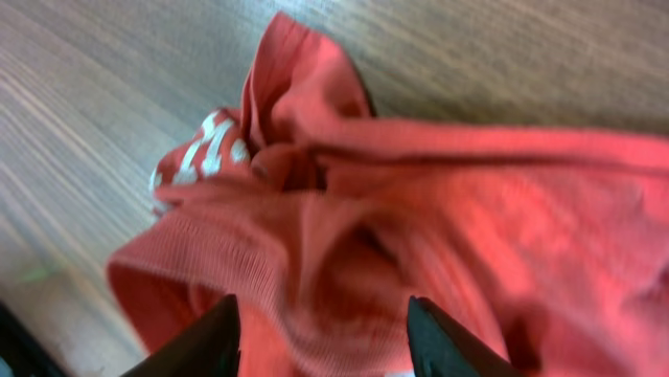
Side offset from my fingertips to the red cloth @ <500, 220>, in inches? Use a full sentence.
I need to move sideways to line up with the red cloth @ <500, 220>, and the move is 2.4 inches right.
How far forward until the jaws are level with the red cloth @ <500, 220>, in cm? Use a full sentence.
The forward offset of the red cloth @ <500, 220> from the gripper's fingertips along the tool axis is 3.3 centimetres.
